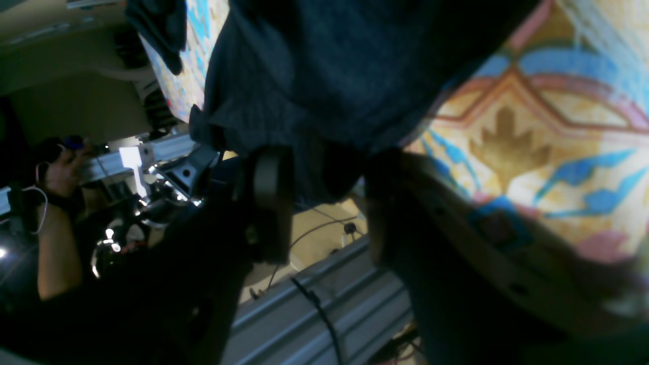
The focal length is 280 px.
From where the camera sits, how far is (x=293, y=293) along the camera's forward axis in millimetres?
217

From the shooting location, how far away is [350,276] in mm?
225

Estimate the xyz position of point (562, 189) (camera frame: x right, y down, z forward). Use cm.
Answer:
(5.5, 0.2, 6.3)

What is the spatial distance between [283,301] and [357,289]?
0.189ft

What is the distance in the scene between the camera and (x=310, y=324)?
0.646 ft

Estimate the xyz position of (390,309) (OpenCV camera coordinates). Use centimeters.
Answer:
(5.0, 9.8, 21.3)

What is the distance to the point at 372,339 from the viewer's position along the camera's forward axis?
20.5cm

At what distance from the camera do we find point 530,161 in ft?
0.219

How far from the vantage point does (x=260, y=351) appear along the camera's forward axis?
18.5 centimetres

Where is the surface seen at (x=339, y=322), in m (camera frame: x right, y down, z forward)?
(0.011, 0.101, 0.200)

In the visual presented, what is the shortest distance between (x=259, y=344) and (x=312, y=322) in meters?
0.038

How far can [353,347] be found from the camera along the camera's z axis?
0.199 m

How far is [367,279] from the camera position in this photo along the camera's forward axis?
222 mm

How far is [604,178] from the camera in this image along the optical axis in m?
0.056
